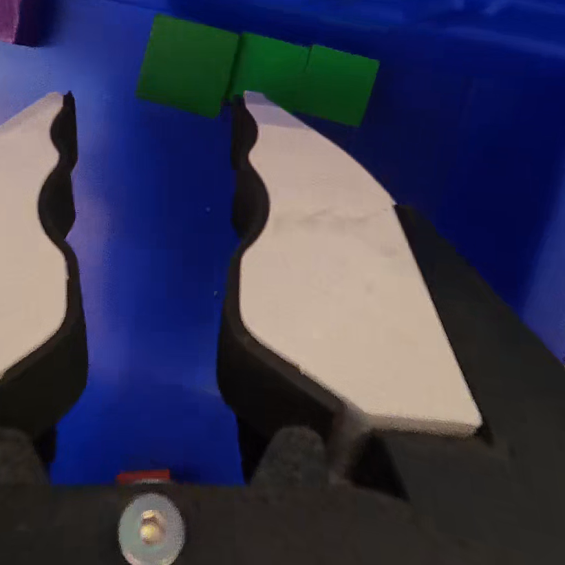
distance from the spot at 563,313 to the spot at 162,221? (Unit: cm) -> 11.2 centimeters
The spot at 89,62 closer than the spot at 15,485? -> nope
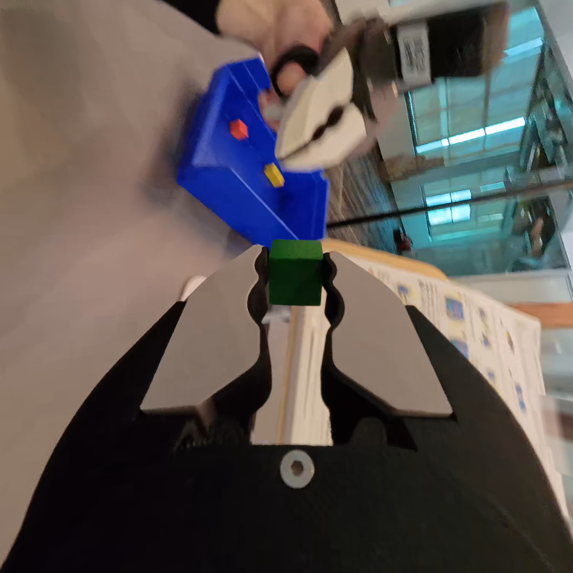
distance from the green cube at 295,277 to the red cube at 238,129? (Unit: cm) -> 44.3 centimeters
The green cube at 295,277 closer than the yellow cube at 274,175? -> yep
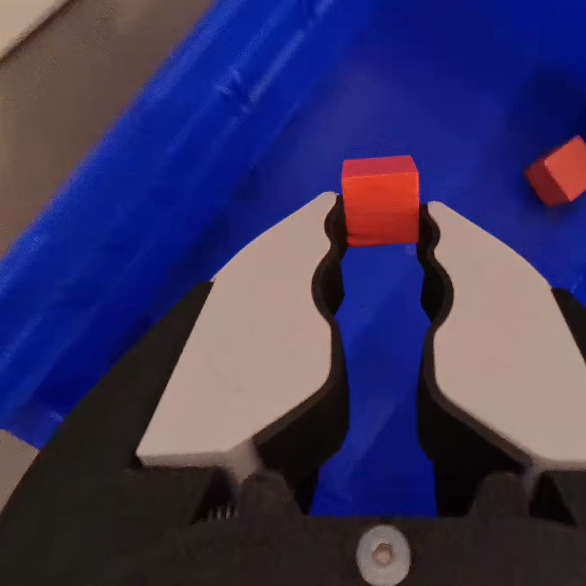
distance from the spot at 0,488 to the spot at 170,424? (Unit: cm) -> 22.1 centimeters
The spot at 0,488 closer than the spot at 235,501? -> nope
